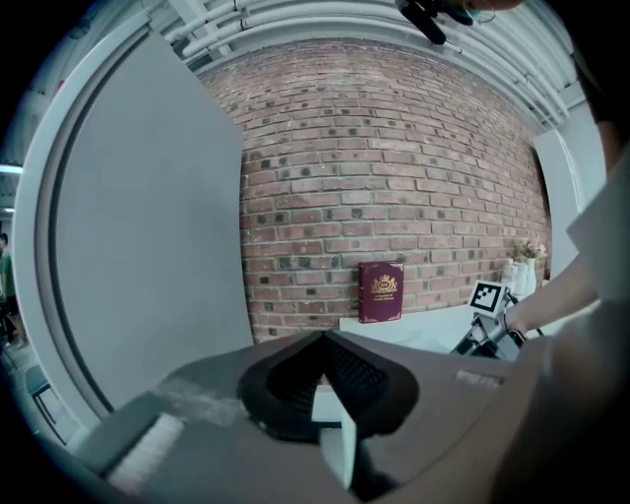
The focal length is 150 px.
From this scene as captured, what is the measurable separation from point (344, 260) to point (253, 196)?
43.6cm

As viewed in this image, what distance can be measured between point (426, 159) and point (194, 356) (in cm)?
99.7

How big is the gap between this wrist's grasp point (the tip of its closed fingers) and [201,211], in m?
0.385

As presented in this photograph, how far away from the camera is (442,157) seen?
467mm

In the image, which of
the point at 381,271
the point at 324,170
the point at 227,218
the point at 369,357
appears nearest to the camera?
the point at 369,357

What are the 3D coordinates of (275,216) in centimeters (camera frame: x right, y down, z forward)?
(-16.0, -14.4, 54.4)

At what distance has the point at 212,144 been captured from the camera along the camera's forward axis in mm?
305

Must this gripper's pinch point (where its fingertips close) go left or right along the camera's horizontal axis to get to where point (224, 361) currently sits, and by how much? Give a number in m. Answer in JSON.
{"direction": "left", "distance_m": 0.053}

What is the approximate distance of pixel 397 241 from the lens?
51.5cm

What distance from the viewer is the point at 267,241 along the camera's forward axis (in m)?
0.554

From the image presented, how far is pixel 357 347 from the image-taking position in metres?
0.076

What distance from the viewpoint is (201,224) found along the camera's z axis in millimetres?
307

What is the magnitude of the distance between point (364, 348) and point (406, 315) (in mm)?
573

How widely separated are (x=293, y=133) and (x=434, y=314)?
947 mm

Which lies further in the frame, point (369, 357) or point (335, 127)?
point (335, 127)

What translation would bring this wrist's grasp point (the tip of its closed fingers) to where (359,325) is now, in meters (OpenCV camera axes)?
(0.143, 0.200, 0.375)

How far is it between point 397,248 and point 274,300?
20.35 inches

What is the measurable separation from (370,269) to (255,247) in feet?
1.429

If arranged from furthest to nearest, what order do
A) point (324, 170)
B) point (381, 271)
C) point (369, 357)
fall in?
point (324, 170) → point (381, 271) → point (369, 357)

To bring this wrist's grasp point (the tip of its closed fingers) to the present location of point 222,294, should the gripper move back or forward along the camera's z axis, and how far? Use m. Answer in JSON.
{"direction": "forward", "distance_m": 0.271}

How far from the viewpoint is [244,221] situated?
21.90 inches

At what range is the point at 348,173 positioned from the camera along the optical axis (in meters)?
0.511

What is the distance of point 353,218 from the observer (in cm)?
52.2

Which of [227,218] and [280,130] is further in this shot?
[280,130]

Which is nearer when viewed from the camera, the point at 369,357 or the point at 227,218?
the point at 369,357

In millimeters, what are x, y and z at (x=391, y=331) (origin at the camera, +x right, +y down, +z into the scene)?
(250, 262, 438)

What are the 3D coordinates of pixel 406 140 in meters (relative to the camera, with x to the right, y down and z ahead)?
(0.374, -0.479, 0.478)
